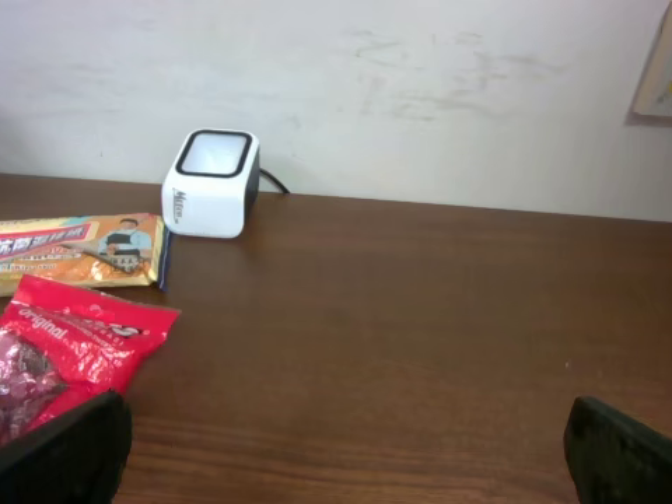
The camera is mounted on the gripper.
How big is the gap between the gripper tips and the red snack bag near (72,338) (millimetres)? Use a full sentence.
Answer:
The red snack bag lies roughly 259 mm from the fingertips.
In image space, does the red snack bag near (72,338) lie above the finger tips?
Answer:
Yes.
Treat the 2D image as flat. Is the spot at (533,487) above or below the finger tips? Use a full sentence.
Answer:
In the 2D image, the spot at (533,487) is below the finger tips.
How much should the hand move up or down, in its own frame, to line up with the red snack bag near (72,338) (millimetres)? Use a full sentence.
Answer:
For the arm to point straight at the red snack bag near (72,338), its up/down shift in the tool frame is 98 mm down.
